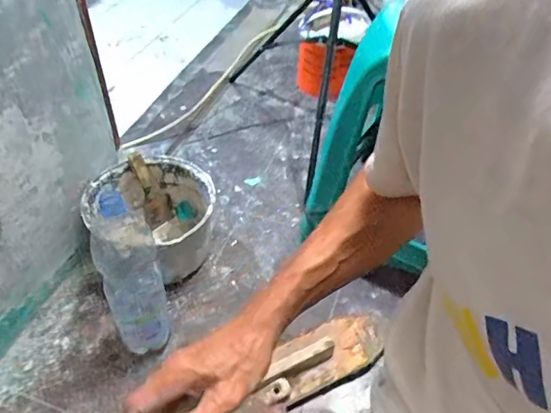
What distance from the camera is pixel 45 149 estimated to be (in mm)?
777

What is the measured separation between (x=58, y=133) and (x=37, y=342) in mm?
362

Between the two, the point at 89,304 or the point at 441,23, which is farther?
the point at 89,304

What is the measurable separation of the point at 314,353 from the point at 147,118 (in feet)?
2.54

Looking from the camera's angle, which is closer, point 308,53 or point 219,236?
point 219,236

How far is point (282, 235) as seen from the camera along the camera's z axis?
102.2 centimetres

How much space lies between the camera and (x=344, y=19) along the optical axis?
125.5 cm

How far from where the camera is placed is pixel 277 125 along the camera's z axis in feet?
4.28

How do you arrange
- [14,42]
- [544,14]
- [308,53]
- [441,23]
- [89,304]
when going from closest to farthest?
[544,14] < [441,23] < [14,42] < [89,304] < [308,53]

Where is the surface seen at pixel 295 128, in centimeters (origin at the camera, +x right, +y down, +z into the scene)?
(5.4, -21.2, 130.7)

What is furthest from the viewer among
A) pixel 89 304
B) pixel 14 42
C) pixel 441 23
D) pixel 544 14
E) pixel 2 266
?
pixel 89 304

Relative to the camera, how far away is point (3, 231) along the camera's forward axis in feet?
2.39

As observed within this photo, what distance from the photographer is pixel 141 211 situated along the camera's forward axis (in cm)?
104.1

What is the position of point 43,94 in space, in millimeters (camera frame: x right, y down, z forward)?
(-364, -175, 749)

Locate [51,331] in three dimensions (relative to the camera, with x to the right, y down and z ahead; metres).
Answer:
(-0.396, 0.220, 0.843)

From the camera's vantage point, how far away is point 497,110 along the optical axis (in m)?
0.24

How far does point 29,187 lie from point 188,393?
0.50 metres

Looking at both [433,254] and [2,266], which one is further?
[2,266]

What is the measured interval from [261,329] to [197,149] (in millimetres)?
826

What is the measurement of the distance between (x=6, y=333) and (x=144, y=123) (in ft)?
2.04

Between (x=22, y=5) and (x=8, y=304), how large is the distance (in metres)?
0.47

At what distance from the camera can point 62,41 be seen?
783mm

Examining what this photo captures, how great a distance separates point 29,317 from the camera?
0.84 metres
